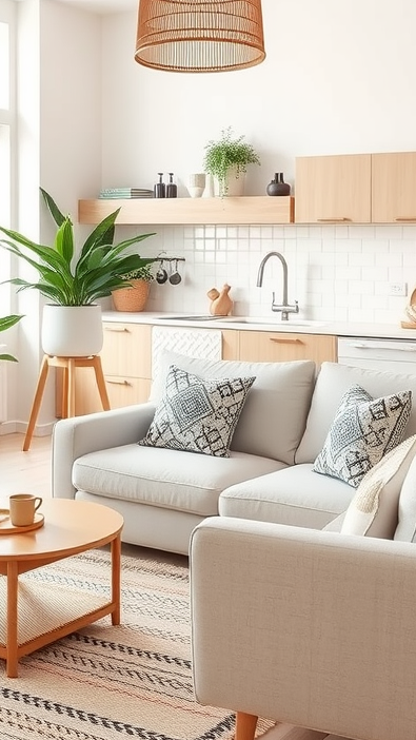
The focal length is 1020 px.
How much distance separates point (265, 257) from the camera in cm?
671

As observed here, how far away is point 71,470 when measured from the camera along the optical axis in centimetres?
443

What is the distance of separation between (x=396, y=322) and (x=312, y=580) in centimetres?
418

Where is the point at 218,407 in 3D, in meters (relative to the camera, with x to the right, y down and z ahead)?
(0.04, 0.16, 4.37)

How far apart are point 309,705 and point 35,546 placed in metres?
1.13

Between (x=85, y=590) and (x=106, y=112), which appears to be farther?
(x=106, y=112)

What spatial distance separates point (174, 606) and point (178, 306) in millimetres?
3825

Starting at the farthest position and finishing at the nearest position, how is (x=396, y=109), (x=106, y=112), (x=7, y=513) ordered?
(x=106, y=112), (x=396, y=109), (x=7, y=513)

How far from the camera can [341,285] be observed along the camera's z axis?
660cm

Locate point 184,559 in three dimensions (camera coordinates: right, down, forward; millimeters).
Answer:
(-99, 801, 4360)

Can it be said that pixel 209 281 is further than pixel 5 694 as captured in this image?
Yes

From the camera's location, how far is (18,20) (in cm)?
706

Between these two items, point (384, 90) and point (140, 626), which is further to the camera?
point (384, 90)

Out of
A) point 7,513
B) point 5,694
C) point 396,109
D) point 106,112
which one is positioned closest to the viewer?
point 5,694

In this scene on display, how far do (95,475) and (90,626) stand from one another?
2.68 ft

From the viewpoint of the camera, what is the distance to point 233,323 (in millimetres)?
6512

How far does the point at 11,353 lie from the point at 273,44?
2.81m

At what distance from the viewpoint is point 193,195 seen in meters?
6.96

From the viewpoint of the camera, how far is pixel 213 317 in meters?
6.94

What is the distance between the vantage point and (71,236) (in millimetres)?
6386

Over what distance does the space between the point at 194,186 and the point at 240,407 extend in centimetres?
295

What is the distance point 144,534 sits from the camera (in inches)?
168

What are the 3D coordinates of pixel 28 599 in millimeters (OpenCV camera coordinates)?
(-651, 831, 3723)
